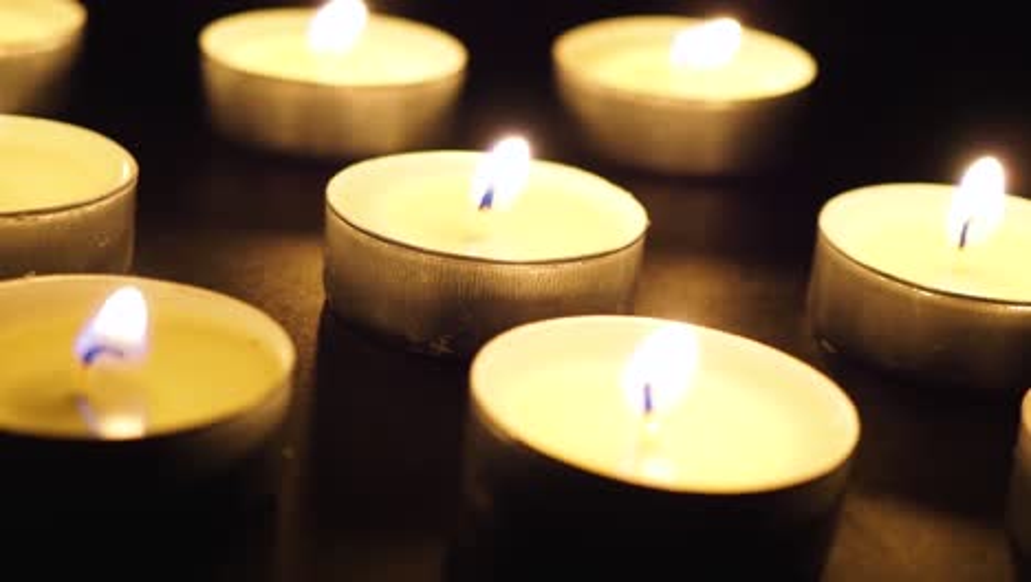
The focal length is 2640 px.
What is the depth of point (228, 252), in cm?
33.1
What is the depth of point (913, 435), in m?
0.301
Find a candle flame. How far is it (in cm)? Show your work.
Location: (977, 203)
Edge pixels: (961, 248), (994, 159)
Apparent size = sqrt((994 - 961)^2 + (248 - 159)^2) = 95 px
Actual size ≈ 1.2 cm
Distance = focal length * actual size / apparent size = 2640 * 1.2 / 95 = 33.3 cm
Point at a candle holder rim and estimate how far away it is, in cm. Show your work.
Location: (657, 488)
Edge pixels: (468, 373), (860, 439)
Apparent size = sqrt((860 - 468)^2 + (439 - 373)^2) = 398 px
Actual size ≈ 3.8 cm
Distance = focal length * actual size / apparent size = 2640 * 3.8 / 398 = 25.2 cm
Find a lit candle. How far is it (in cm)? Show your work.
Location: (476, 245)
Edge pixels: (327, 250), (642, 239)
Apparent size = sqrt((642 - 327)^2 + (250 - 239)^2) = 315 px
Actual size ≈ 3.7 cm
Distance = focal length * actual size / apparent size = 2640 * 3.7 / 315 = 31.0 cm
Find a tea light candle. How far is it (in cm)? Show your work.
Location: (655, 444)
Edge pixels: (470, 417), (844, 466)
Apparent size = sqrt((844 - 470)^2 + (466 - 417)^2) = 377 px
Actual size ≈ 3.8 cm
Distance = focal length * actual size / apparent size = 2640 * 3.8 / 377 = 26.6 cm
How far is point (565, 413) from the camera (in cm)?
27.3
